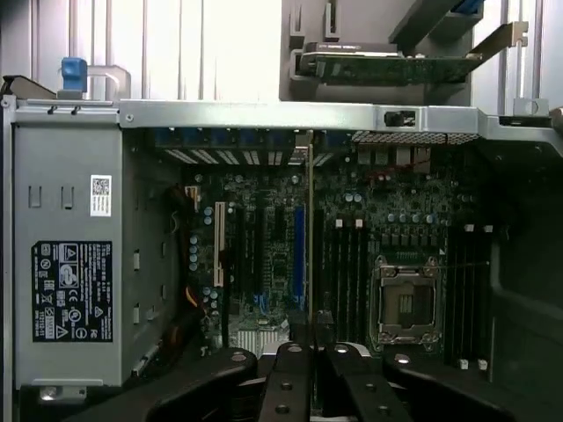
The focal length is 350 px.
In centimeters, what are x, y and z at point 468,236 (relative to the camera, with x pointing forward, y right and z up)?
(36.9, 20.1, -2.3)

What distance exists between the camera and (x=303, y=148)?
265 mm

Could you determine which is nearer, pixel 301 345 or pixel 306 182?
pixel 301 345

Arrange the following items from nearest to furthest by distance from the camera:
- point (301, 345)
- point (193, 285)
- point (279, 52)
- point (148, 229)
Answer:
point (301, 345), point (148, 229), point (193, 285), point (279, 52)

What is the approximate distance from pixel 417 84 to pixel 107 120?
11.68 inches

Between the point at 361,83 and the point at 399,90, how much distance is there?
0.169 ft

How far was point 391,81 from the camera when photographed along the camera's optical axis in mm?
349

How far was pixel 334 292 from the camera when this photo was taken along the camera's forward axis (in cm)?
36.7

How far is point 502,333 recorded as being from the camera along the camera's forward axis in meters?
0.35

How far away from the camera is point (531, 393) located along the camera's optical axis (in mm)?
313

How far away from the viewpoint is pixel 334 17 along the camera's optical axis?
0.36m

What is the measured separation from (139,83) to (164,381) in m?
0.36

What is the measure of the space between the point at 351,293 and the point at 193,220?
183mm

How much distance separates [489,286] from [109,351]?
1.213 feet

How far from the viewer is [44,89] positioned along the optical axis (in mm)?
237

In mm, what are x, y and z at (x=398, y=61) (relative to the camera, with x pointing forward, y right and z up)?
(305, 104, 137)

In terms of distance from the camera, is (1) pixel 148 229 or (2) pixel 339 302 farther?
(2) pixel 339 302

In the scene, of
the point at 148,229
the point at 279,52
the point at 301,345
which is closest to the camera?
the point at 301,345

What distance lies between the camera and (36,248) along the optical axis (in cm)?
21.5

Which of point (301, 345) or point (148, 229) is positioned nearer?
point (301, 345)

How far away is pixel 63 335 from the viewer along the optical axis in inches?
8.55

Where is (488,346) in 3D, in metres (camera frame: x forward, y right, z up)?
(0.370, 0.225, -0.142)

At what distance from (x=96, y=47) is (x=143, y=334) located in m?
0.31
